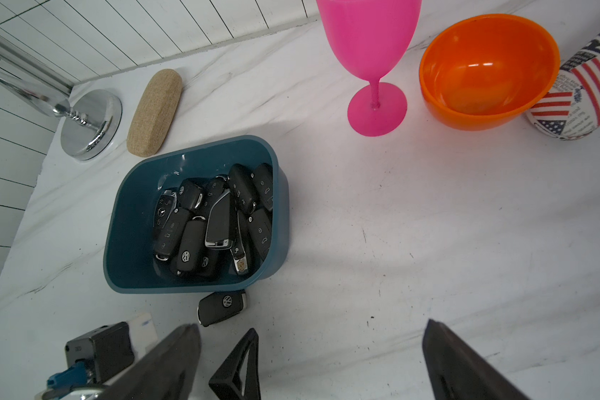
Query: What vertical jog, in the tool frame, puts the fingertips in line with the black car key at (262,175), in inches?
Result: 1.0 inches down
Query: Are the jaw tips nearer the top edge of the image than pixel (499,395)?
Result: yes
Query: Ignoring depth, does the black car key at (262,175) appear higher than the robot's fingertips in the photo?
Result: yes
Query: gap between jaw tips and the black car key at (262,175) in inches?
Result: about 9.6 inches
